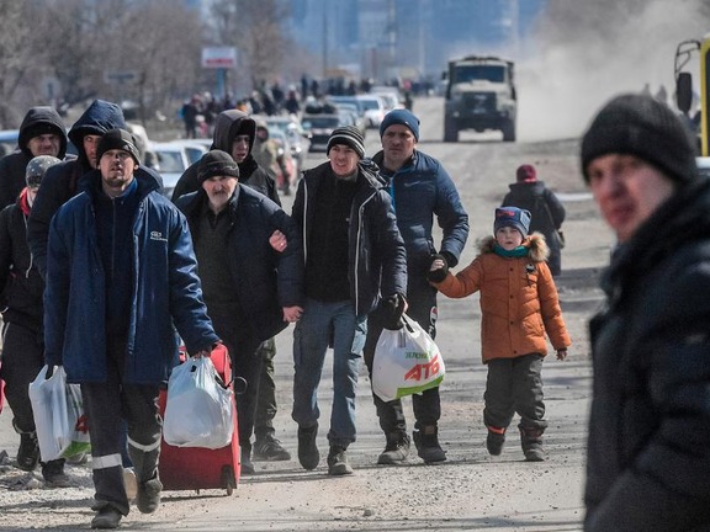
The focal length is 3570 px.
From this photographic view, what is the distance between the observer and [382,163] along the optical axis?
767 inches

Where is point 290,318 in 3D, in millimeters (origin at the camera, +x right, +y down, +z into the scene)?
(-324, 262, 17857)

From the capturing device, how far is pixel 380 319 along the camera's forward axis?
1875 cm

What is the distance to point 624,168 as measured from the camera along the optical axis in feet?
21.0

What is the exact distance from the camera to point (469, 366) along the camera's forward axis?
29227 millimetres

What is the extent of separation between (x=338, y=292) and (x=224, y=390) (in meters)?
2.72

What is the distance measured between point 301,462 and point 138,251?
4.26 metres

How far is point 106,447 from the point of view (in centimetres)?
1490

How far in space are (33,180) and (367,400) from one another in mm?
7937

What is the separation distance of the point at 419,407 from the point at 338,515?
125 inches

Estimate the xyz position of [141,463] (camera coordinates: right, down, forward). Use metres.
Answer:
(-0.92, 0.85, 15.41)

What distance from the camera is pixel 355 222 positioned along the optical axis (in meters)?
18.0

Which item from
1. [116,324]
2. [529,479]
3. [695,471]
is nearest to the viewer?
[695,471]

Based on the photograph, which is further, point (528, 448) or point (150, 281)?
point (528, 448)

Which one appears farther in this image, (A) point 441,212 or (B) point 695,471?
(A) point 441,212

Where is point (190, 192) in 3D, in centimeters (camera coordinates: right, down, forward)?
(-87, -39, 1893)

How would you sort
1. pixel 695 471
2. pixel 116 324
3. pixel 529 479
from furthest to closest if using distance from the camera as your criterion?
pixel 529 479 → pixel 116 324 → pixel 695 471

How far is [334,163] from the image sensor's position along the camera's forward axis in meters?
18.0

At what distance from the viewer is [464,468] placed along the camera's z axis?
18.5 meters

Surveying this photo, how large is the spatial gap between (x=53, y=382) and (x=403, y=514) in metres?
1.79

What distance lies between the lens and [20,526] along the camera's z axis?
15371mm

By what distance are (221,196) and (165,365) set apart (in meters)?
2.92

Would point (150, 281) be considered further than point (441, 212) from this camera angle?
No
